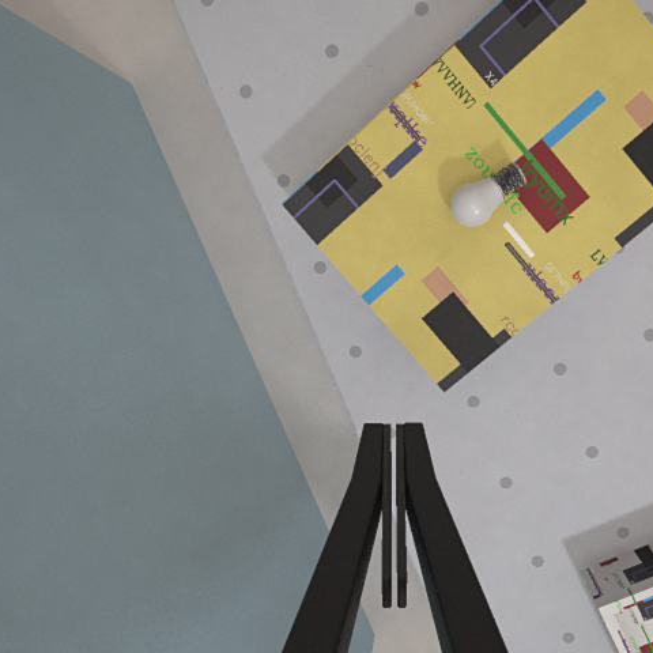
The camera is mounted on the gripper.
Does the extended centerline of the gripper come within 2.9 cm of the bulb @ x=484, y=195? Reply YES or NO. NO.
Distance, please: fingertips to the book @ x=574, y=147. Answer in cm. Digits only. 21.4
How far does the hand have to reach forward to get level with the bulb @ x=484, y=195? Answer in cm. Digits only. 16.3
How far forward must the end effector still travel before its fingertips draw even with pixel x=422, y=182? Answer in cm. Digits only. 18.7
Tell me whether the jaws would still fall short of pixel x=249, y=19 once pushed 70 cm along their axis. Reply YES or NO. NO.
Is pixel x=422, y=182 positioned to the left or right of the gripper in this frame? right
